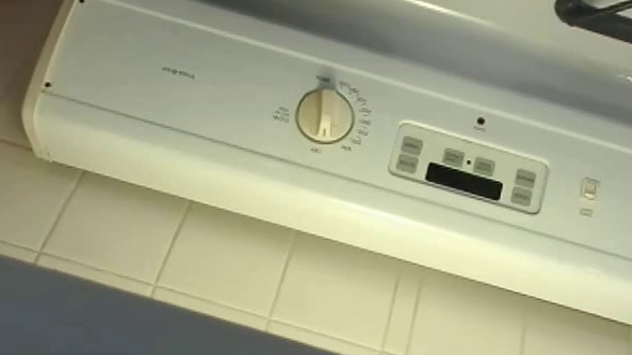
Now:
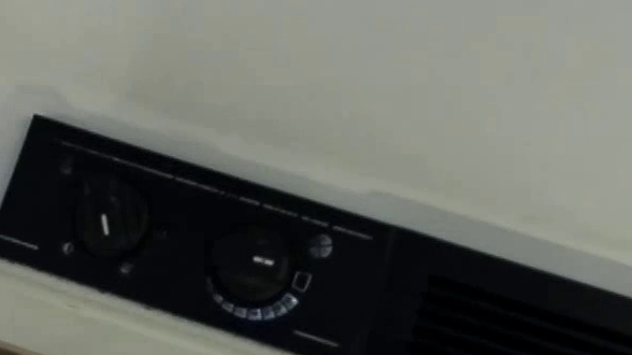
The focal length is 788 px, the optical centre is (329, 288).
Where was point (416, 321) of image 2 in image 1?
out of view
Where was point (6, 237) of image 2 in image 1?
out of view
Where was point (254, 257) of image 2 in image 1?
out of view
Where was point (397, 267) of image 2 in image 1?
out of view
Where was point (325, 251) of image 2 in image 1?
out of view
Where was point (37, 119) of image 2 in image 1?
out of view
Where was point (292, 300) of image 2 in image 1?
out of view
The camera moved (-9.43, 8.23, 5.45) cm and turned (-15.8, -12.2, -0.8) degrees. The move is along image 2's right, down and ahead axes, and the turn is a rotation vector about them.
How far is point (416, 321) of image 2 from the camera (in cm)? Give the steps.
Same point in image 1: out of view, so can't triangulate
Depth: about 25.4 cm
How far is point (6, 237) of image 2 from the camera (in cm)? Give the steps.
Same point in image 1: out of view, so can't triangulate
Depth: about 26.8 cm
